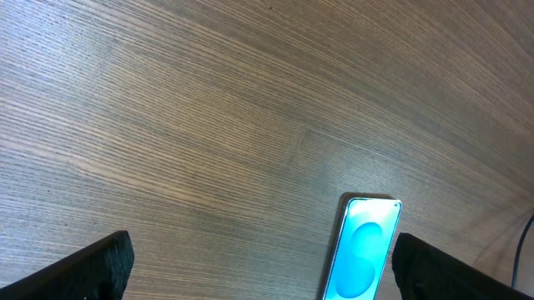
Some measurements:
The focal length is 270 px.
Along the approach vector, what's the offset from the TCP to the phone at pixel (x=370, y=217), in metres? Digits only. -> 0.155
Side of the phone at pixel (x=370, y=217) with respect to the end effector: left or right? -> right
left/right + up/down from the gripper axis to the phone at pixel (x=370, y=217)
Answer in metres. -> right: 0.109, then down: 0.118
